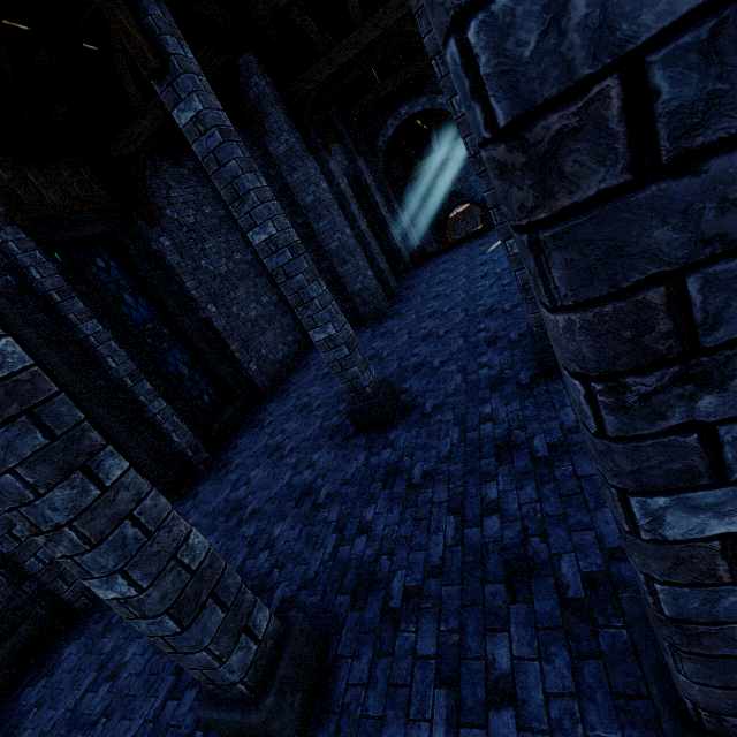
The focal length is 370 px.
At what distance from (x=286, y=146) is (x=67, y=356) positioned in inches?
308

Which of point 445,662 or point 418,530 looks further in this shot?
point 418,530

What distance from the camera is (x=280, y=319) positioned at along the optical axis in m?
12.7

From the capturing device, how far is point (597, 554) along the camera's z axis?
284 centimetres

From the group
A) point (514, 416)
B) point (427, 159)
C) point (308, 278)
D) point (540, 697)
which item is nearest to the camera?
point (540, 697)

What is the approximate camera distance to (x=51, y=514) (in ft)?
6.59

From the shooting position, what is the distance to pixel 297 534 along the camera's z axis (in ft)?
15.8

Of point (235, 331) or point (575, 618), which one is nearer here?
point (575, 618)

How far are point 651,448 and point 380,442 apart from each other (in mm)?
4897

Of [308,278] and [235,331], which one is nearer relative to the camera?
[308,278]

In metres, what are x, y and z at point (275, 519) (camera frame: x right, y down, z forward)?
(-1.35, 2.20, 5.35)

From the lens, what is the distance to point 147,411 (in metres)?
7.66

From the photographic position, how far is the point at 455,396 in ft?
19.1

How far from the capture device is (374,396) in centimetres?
602

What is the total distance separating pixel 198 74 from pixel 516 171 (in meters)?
5.63

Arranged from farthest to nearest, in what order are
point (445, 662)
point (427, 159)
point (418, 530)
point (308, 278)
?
point (427, 159), point (308, 278), point (418, 530), point (445, 662)

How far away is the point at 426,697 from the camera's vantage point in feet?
8.52

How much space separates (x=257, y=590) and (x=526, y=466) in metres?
3.39

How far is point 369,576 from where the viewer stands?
3711mm

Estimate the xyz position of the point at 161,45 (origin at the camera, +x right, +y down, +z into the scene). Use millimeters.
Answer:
(-2417, -3777, 4309)

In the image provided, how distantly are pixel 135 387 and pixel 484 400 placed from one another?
6777 millimetres

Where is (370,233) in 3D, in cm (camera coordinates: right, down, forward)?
(6, -501, 1365)

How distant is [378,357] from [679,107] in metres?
8.51
